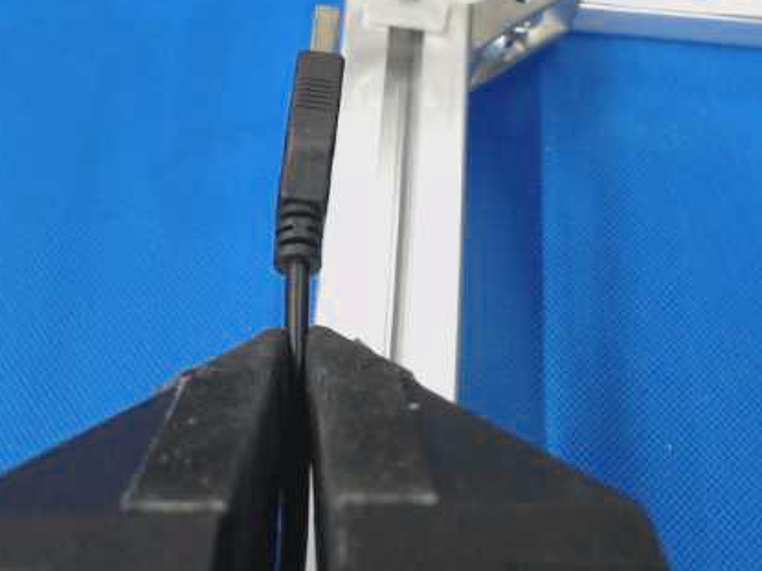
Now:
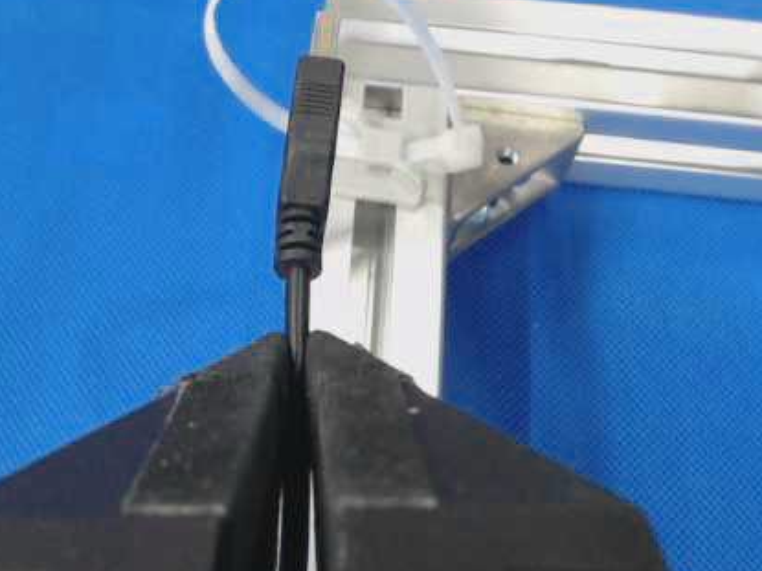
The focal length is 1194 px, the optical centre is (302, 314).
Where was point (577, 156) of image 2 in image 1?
[583, 3]
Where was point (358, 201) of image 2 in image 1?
[391, 27]
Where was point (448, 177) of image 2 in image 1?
[470, 6]
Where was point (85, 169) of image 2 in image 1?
[146, 24]
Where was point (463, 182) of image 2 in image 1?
[483, 11]
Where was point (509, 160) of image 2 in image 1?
[523, 0]
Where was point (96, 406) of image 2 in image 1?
[159, 216]
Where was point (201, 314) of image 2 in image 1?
[250, 142]
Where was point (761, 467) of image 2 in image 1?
[751, 267]
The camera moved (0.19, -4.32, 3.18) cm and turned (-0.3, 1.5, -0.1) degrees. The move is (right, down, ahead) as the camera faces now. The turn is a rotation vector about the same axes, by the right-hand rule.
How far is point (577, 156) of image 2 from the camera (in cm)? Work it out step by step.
Match in image 1: (583, 3)
Lens distortion: small
Without the rotation = (583, 3) rotated by (0.3, -1.5, 0.1) degrees = (551, -1)
Disparity in y = -1 - 156 = -157 px
Pixels from centre = -1 - 314 = -315 px
Depth = (focal length × move down - pixels from centre × move ahead) / disparity = (1194 × (-4.32) - (-315) × 3.18) / (-157) = (-5158.08 - (-1001.7)) / (-157) = -4156.38 / (-157) = 26.5 cm
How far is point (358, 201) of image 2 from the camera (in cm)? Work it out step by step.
Match in image 1: (391, 27)
Lens distortion: small
Without the rotation = (391, 27) rotated by (0.3, -1.5, 0.1) degrees = (360, 21)
Disparity in y = 21 - 201 = -180 px
Pixels from centre = 21 - 314 = -293 px
Depth = (focal length × move down - pixels from centre × move ahead) / disparity = (1194 × (-4.32) - (-293) × 3.18) / (-180) = (-5158.08 - (-931.74)) / (-180) = -4226.34 / (-180) = 23.5 cm
